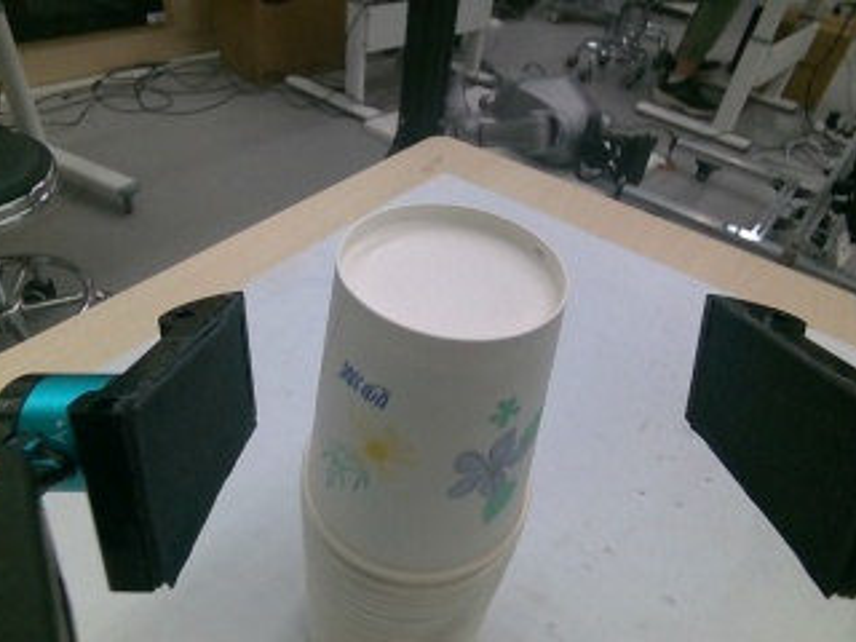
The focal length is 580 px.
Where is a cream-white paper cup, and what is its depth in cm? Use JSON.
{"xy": [450, 279], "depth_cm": 12.9}
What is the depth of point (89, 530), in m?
0.26
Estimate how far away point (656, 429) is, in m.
0.34
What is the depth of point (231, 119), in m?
2.08
